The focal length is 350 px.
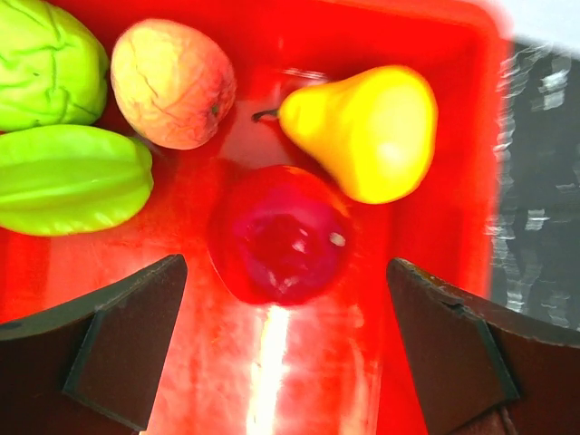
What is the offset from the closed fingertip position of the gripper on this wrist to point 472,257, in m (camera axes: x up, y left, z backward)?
(0.001, -0.091, -0.023)

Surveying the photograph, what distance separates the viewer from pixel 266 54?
0.713ft

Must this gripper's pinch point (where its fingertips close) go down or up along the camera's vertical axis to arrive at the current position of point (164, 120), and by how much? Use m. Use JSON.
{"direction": "up", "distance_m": 0.069}

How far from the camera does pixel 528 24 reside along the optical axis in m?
0.25

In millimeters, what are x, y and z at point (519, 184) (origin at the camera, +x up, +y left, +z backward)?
(27, -170, -260)

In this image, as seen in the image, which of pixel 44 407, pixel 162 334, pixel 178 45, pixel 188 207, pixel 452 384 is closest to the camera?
pixel 44 407

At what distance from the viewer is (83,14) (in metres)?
0.19

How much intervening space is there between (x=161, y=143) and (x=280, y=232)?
3.47 inches

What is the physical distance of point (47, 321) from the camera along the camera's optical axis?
0.08 metres

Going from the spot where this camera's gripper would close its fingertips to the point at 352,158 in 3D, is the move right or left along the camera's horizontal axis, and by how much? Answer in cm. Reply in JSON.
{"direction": "right", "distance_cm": 3.4}

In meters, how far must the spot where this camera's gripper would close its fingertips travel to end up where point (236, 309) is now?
0.10

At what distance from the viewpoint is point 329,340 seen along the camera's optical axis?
0.24 metres

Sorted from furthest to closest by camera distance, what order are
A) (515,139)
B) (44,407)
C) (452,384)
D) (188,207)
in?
(515,139) → (188,207) → (452,384) → (44,407)

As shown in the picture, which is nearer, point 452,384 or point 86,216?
point 452,384

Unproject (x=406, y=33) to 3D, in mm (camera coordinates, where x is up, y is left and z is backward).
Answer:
(99, -61, -185)

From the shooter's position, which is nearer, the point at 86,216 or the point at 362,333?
the point at 86,216

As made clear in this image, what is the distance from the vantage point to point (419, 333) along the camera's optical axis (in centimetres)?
11.6

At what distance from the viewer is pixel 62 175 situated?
6.63 inches

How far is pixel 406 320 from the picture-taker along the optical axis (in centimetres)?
12.9

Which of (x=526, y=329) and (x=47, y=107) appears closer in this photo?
(x=526, y=329)

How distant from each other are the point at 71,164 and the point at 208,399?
16.6 centimetres

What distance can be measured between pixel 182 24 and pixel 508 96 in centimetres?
23.0

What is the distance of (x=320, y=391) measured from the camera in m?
0.24

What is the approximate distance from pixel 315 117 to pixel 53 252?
179mm

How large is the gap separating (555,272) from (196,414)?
281mm

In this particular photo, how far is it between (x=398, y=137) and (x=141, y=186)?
138mm

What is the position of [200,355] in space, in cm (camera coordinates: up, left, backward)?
(-8.8, 5.9, -23.0)
